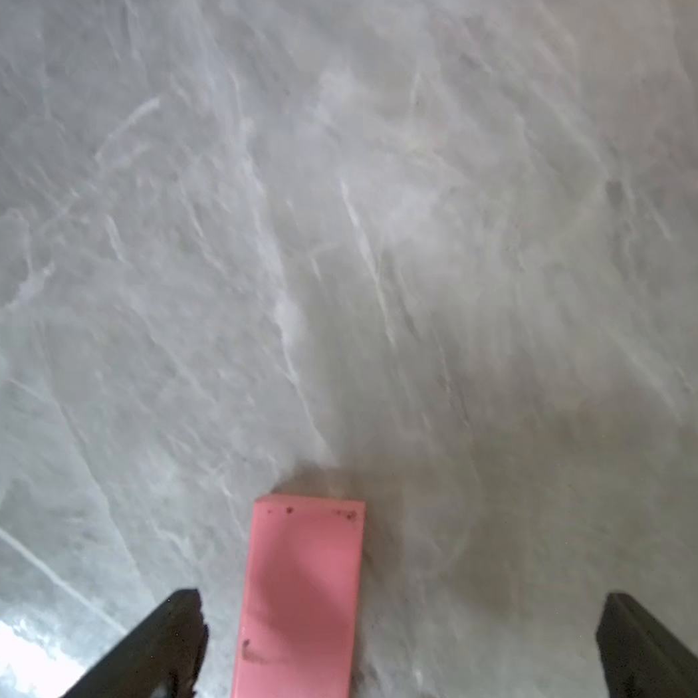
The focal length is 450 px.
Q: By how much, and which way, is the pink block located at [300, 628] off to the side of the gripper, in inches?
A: Left: 1 in.
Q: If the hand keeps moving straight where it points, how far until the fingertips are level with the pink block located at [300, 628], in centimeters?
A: 1 cm.
